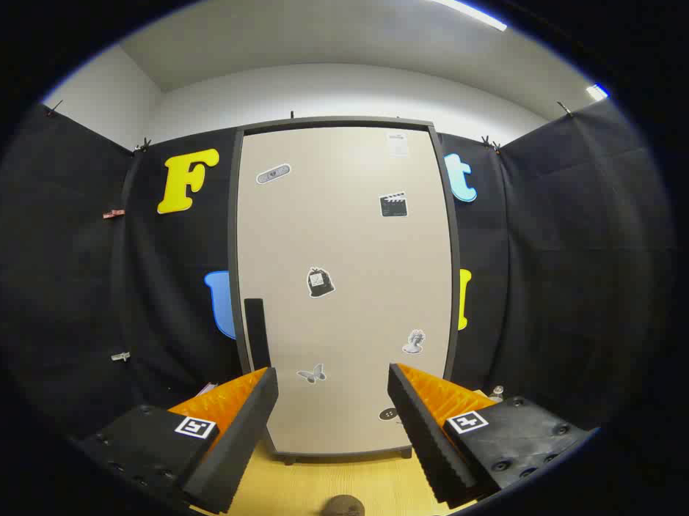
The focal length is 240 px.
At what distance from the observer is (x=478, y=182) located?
0.989 m

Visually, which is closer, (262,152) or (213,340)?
(262,152)

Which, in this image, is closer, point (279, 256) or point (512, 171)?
point (279, 256)

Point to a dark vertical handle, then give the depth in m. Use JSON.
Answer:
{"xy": [256, 333], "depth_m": 0.350}

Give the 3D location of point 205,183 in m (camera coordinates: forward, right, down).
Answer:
(0.818, -0.556, -0.355)

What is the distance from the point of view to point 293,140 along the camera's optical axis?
1.210 ft

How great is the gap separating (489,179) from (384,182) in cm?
95.4

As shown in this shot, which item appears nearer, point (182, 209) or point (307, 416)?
point (307, 416)

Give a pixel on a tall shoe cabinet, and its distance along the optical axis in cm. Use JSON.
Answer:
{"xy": [344, 237], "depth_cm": 36.8}

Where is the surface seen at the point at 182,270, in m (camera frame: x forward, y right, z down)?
(0.802, -0.643, 0.049)

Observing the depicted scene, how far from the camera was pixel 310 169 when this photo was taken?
36.9 cm

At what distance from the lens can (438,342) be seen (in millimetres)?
370

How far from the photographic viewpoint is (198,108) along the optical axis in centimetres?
83.5

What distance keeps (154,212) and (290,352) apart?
3.059ft

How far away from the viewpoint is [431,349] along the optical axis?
36.9 centimetres

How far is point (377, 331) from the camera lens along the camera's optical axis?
1.203 feet

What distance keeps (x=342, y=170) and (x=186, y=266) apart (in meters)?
0.784

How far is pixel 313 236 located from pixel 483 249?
91.7cm

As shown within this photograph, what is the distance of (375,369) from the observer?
0.366 m
